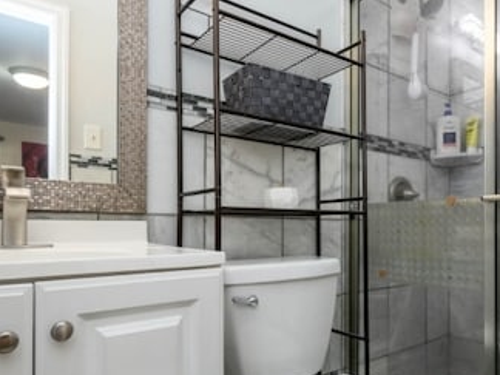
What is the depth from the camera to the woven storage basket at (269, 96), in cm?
131.0
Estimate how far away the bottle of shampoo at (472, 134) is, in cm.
147.8
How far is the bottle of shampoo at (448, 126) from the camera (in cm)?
158.5
